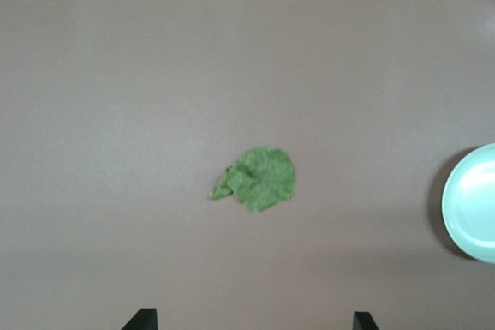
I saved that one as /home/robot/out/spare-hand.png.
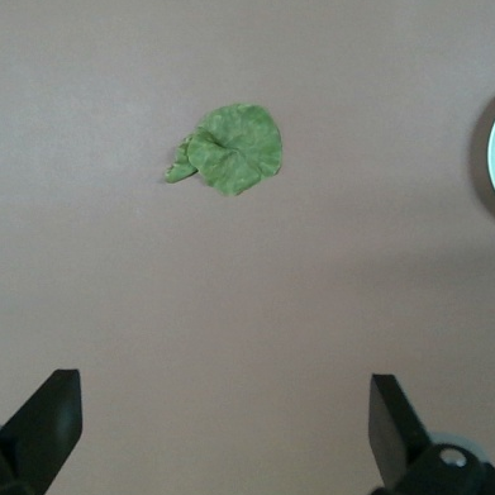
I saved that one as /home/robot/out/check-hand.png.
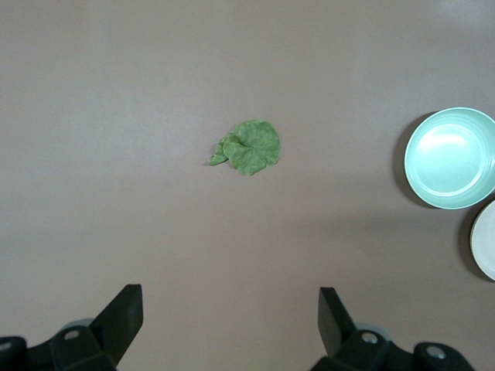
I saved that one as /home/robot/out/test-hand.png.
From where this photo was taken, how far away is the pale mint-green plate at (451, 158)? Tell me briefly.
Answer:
It's 60.0 cm away.
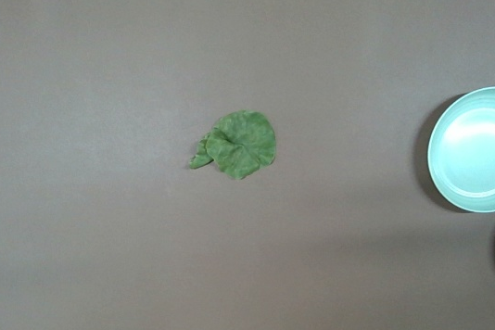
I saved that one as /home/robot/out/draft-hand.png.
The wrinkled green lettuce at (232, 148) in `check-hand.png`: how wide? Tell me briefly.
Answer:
That'd be about 11.7 cm.
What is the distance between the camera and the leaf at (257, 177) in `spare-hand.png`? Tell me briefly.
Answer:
55.8 cm or so.
